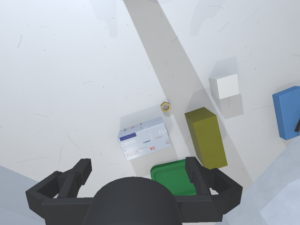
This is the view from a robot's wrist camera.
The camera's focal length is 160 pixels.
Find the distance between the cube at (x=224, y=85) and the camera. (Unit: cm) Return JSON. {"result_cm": 30.5}
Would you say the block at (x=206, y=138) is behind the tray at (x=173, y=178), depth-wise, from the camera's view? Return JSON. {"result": false}
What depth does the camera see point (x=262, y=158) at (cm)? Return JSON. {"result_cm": 40.2}
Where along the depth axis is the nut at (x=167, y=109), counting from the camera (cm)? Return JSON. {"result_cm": 34.8}
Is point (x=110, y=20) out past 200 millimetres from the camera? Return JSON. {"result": true}
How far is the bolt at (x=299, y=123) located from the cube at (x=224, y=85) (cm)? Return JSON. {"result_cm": 20.1}
